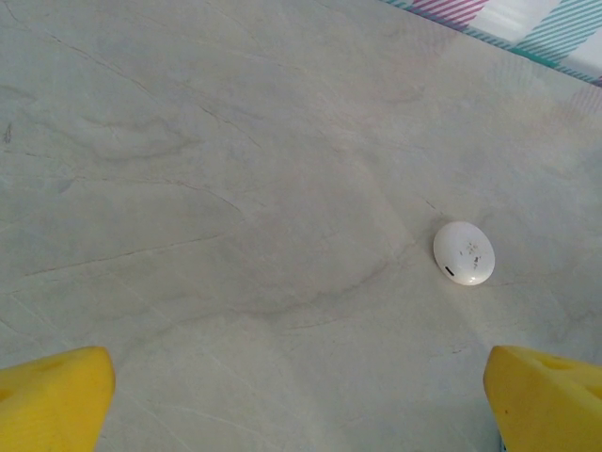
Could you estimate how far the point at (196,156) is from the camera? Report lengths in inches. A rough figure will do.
Looks like 10 in.
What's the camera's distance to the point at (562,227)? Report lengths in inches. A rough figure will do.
I'd say 14 in.
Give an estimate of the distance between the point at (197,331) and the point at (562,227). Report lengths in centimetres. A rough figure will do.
Approximately 36 cm.
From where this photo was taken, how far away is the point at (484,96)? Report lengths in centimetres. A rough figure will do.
Its depth is about 41 cm.
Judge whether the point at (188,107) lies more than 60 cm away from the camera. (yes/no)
No.
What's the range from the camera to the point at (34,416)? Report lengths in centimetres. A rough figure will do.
About 7 cm.
